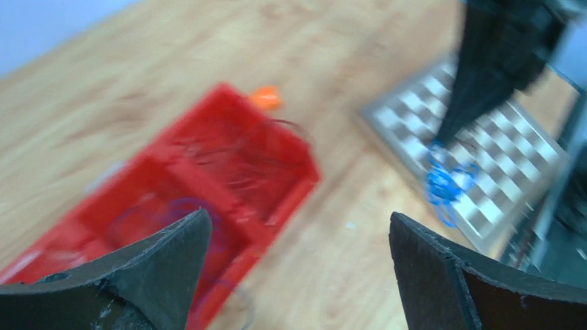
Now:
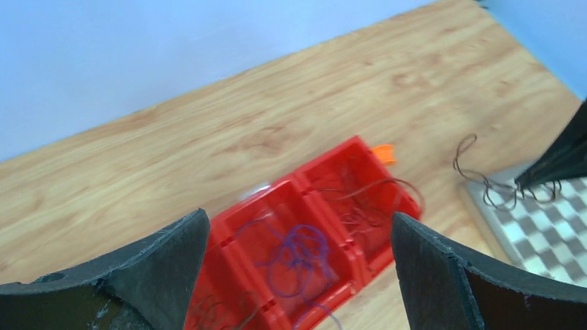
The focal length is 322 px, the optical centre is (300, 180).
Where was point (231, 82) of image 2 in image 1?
[63, 51]
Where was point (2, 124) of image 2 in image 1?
out of view
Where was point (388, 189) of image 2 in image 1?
[273, 134]
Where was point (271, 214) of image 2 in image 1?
[153, 195]
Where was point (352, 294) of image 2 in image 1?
[257, 257]
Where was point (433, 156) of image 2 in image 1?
[323, 87]
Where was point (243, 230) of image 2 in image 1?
[117, 223]
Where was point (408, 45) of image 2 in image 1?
out of view
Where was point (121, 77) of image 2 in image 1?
out of view
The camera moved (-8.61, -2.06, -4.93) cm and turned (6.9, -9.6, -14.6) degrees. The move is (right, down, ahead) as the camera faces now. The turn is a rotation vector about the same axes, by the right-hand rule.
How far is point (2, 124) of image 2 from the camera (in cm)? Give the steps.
Same point in image 1: out of view, so can't triangulate
Estimated depth ≈ 41.4 cm
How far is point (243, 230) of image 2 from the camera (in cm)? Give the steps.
Same point in image 1: (117, 223)
Lens distortion: small
With the camera's turn undone = (117, 223) rotated by (-6.9, 9.6, 14.6) degrees = (171, 220)
Shift in x = 171 - 243 = -72 px
Pixels from centre = 171 - 300 = -129 px
Depth = (focal length × move right - pixels from centre × move ahead) / shift = (322 × (-8.61) - (-129) × (-4.93)) / (-72) = (-2772.42 - 635.97) / (-72) = -3408.39 / (-72) = 47.3 cm
